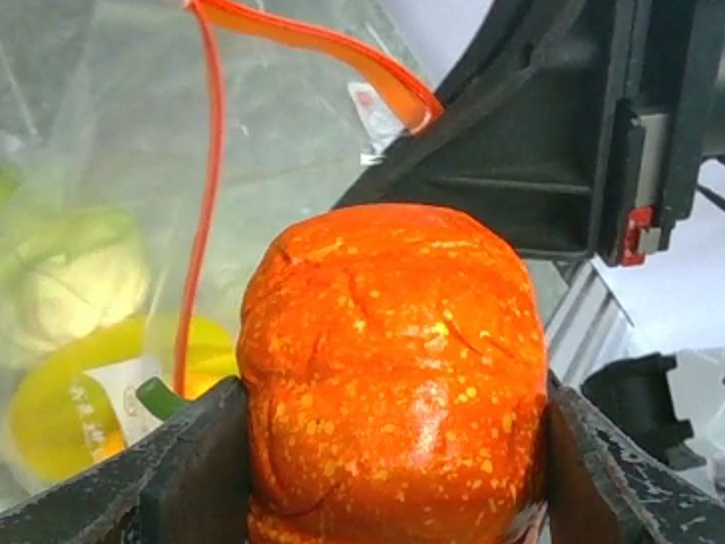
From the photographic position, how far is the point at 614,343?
33.20 inches

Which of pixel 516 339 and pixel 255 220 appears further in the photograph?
pixel 255 220

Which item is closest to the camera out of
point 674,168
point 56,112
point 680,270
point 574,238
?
point 674,168

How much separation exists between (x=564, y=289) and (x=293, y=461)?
72.2 cm

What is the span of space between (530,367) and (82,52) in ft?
1.46

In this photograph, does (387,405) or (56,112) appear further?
(56,112)

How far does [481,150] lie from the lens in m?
0.25

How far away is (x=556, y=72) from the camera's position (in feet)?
0.76

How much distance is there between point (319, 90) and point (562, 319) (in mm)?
310

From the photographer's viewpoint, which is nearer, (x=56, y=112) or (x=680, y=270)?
(x=56, y=112)

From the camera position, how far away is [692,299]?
839 mm

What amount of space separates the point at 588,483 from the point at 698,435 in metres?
0.48

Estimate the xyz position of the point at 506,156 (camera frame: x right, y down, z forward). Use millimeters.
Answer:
(43, -34, 251)

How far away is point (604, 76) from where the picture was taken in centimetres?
22.9

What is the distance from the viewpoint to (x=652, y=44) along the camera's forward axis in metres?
0.23

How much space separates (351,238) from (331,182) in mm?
500

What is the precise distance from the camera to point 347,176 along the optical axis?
653mm

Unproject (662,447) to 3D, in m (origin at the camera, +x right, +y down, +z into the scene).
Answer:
(0.194, 0.113, 0.538)

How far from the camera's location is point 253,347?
136mm

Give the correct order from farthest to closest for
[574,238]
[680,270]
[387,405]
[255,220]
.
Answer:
1. [680,270]
2. [255,220]
3. [574,238]
4. [387,405]

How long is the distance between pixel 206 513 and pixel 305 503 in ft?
0.09

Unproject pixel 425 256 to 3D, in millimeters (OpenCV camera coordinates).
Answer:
(10, -2, 137)

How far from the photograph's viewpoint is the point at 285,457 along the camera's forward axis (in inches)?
4.96
